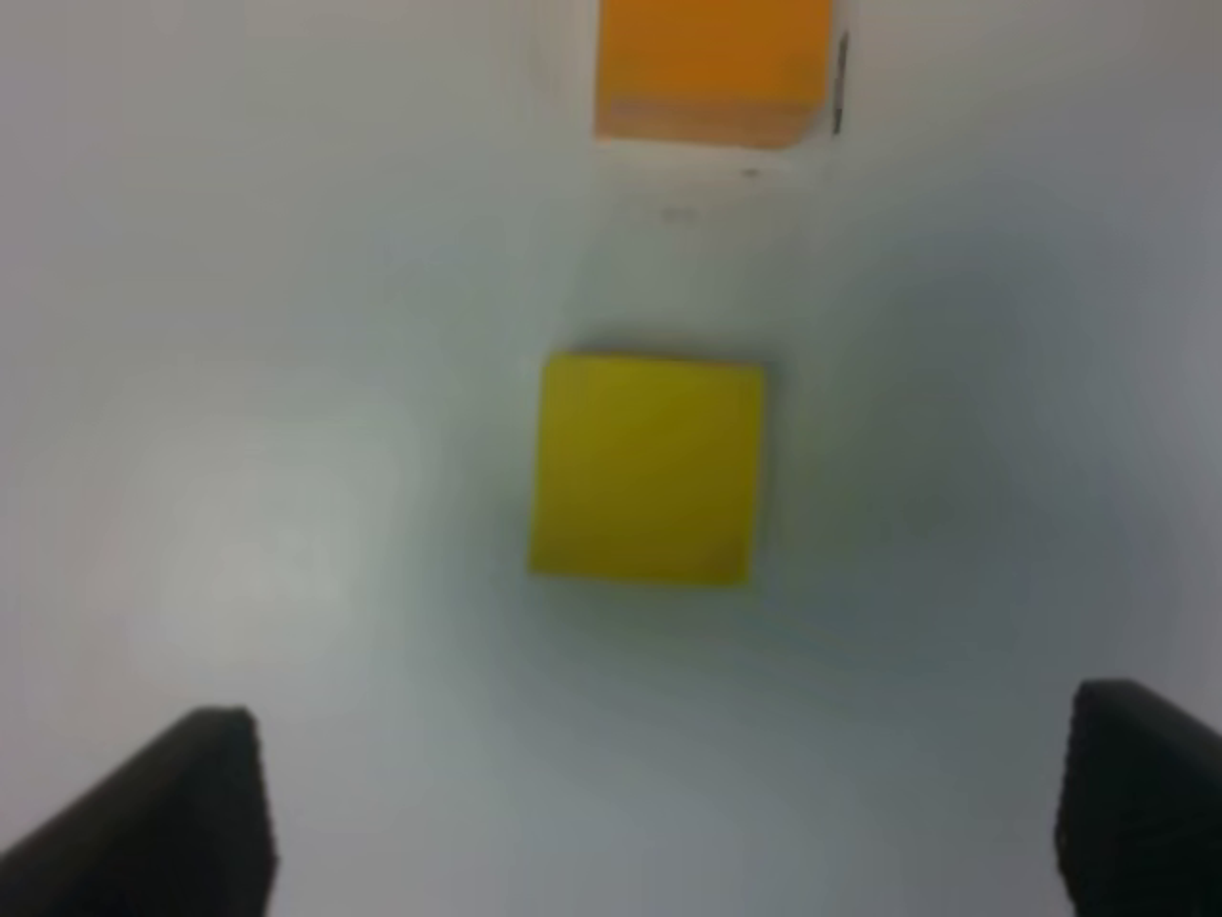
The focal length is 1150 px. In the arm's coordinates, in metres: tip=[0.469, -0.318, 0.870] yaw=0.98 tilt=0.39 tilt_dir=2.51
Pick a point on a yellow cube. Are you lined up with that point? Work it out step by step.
Yellow cube: at (650, 469)
Spot straight below the gripper: (619, 611)
Offset right in the image ≈ 0.004 m
Offset up in the image ≈ 0.029 m
Image right, in the arm's axes = (cos(yaw), sin(yaw)) = (cos(0.98), sin(0.98)) = (0.557, 0.830)
Image up, in the arm's axes = (-sin(yaw), cos(yaw)) = (-0.830, 0.557)
Move = offset right × image right + offset up × image up = 0.004 × (0.557, 0.830) + 0.029 × (-0.830, 0.557) = (-0.022, 0.019) m
Target = tip + move = (0.469, -0.318) + (-0.022, 0.019) = (0.447, -0.299) m
Distance to move = √((-0.022)² + 0.019²) = 0.029 m
Lined up (within 0.02 m)? 0.029 ≥ 0.02, so no
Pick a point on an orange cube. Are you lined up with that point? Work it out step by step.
Orange cube: at (716, 65)
Spot straight below the gripper: (619, 611)
Offset right in the image ≈ 0.016 m
Offset up in the image ≈ 0.096 m
Image right, in the arm's axes = (cos(yaw), sin(yaw)) = (cos(0.98), sin(0.98)) = (0.557, 0.830)
Image up, in the arm's axes = (-sin(yaw), cos(yaw)) = (-0.830, 0.557)
Move = offset right × image right + offset up × image up = 0.016 × (0.557, 0.830) + 0.096 × (-0.830, 0.557) = (-0.071, 0.067) m
Target = tip + move = (0.469, -0.318) + (-0.071, 0.067) = (0.398, -0.251) m
Distance to move = √((-0.071)² + 0.067²) = 0.098 m
Lined up (within 0.02 m)? 0.098 ≥ 0.02, so no
